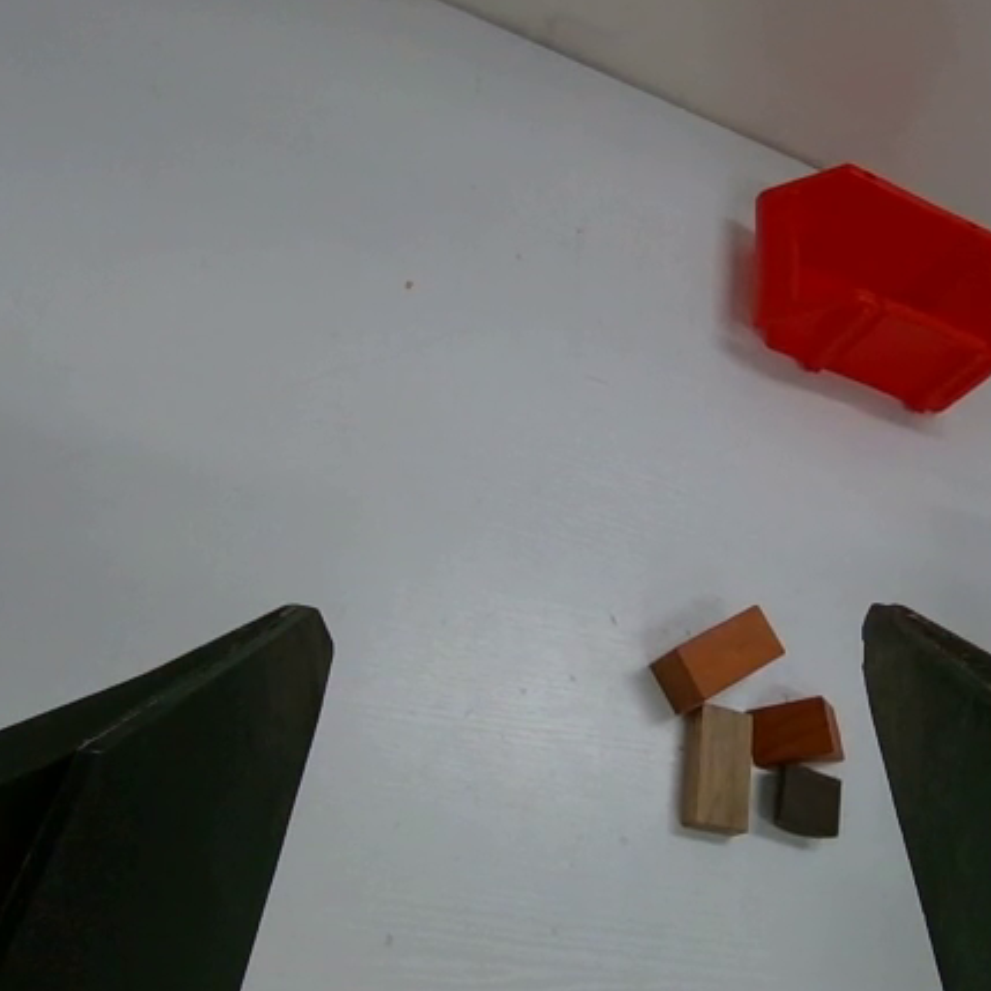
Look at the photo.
<question>Perspective aside, which is smaller, the red plastic bin at (945, 326) or the orange-brown block at (724, 654)?
[a] the red plastic bin
[b] the orange-brown block</question>
<answer>b</answer>
<question>Which way in the image, up or down, should the robot move the small dark brown block at (807, 811) to put it at the red plastic bin at (945, 326)?
[a] up
[b] down</question>
<answer>a</answer>
<question>which direction does the orange-brown block at (724, 654) have to move sideways to be centered in the pic?
[a] left
[b] right</question>
<answer>a</answer>
<question>The orange-brown block at (724, 654) doesn't move. Which way, right or left, does the red plastic bin at (945, 326) need to travel in the image to reach it?
[a] right
[b] left</question>
<answer>b</answer>
<question>In this wrist photo, which way must the small dark brown block at (807, 811) be shifted sideways to sit at the horizontal centre?
[a] right
[b] left</question>
<answer>b</answer>
<question>Which way in the image, up or down, should the robot move the orange-brown block at (724, 654) to put it at the red plastic bin at (945, 326)?
[a] up
[b] down</question>
<answer>a</answer>
